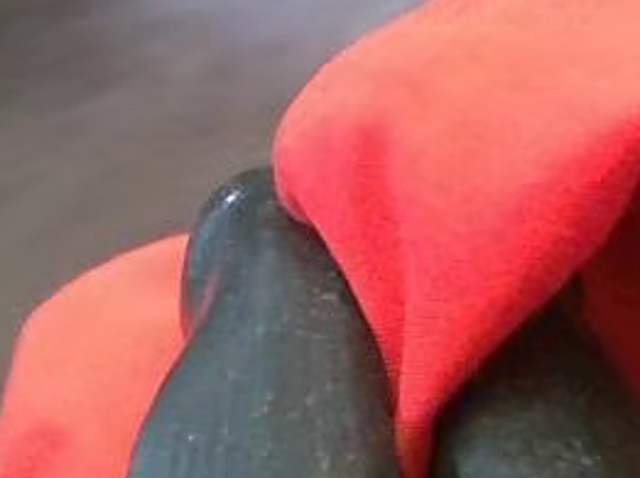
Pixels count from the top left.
### What distance is pixel x=273, y=322 from the camera at?
6.2 cm.

### How far is pixel x=297, y=131 from me, looking through this camera?
7.4 cm.

### Does pixel x=398, y=180 fall at a range of less than 2.6 cm from the camera? True or false?
False.

